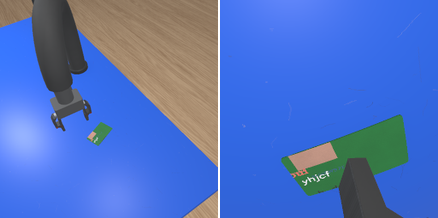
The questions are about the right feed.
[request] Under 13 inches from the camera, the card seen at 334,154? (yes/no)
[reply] yes
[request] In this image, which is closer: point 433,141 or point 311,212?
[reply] point 433,141
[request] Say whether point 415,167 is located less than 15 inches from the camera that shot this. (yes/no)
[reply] yes
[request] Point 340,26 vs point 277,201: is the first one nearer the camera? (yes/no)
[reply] yes
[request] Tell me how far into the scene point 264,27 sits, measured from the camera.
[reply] 4.2 inches
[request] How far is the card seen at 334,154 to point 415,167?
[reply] 3.1 inches
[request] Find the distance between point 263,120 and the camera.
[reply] 5.6 inches
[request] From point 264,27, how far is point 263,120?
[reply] 2.2 inches
